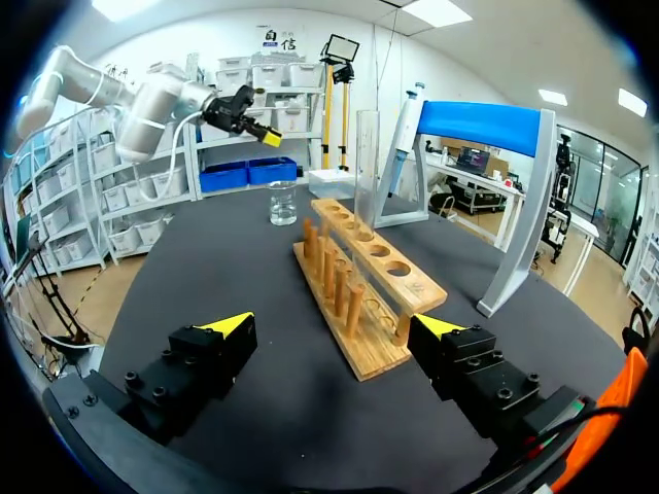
**Tell me the distance from the viewpoint to the point at (239,66). I need it in m. Leave out the unit.**
1.276

**nearer the camera? the point at (324,424) or the point at (428,258)**
point at (324,424)

**Please verify whether the lens is less than 0.19 metres from the point at (279,207). (Y/N)**
N

**Depth reading at the point at (251,377)? I need it in m. Leave out the unit.**
0.158

**In three-dimensional space, how far apart are the point at (324,424) and the point at (304,181)? I need it in m. Leave out the unit.**
1.925

**please estimate depth for the point at (304,181)
I need it in m. Leave out the unit.**
1.909

**the camera and the point at (305,137) less than 1 metre apart? (Y/N)**
N

